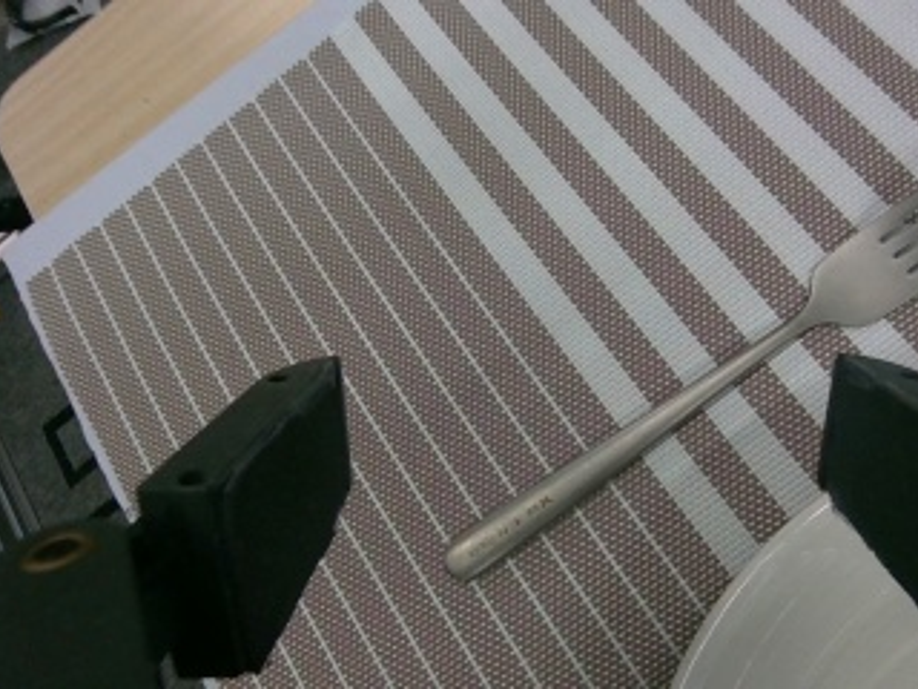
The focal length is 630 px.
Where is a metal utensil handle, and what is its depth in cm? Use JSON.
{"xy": [517, 521], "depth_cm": 18.6}
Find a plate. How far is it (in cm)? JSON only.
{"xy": [816, 624], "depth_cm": 14.3}
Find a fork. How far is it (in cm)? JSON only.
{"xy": [913, 245], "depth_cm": 18.1}
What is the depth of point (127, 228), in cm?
24.0
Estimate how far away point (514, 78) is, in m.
0.218
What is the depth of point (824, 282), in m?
0.184
